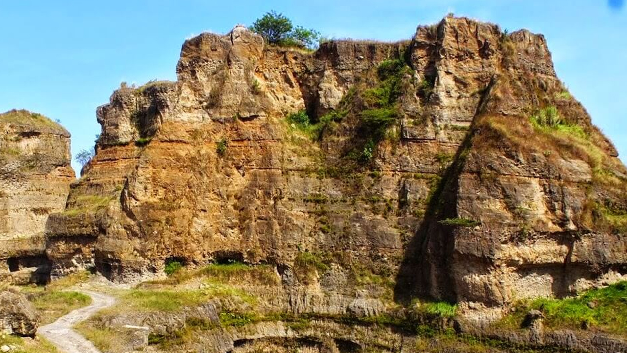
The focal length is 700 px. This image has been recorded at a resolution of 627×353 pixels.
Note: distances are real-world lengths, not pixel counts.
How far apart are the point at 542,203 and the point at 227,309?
1182 centimetres

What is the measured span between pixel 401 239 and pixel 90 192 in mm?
13862

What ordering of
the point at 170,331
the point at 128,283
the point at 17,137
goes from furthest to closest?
the point at 17,137 > the point at 128,283 > the point at 170,331

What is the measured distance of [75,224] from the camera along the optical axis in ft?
93.7

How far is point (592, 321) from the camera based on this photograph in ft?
76.1

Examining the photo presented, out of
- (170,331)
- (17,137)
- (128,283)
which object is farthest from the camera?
(17,137)

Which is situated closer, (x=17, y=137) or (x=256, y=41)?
(x=256, y=41)

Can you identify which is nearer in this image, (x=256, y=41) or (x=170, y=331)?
(x=170, y=331)

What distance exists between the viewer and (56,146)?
130 feet

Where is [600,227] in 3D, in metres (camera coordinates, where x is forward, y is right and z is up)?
(24.72, 9.71, -1.73)

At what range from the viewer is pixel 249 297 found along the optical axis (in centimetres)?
2702

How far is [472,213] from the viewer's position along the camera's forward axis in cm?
2459

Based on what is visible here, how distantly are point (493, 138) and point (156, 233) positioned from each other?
13.3 metres

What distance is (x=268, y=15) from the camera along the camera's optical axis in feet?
123

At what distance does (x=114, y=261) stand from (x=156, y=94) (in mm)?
7420

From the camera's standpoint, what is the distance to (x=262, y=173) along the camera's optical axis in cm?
2862

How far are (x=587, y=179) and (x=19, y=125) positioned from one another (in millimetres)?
29949

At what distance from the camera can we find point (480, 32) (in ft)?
96.2

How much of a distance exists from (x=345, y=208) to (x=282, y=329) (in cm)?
534

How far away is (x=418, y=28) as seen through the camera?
2998 cm

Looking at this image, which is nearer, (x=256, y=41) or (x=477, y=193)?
(x=477, y=193)

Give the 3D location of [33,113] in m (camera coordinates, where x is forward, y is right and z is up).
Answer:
(41.36, -16.95, 3.79)

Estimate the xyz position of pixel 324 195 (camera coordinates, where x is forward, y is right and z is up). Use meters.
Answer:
(28.22, 0.43, -0.78)
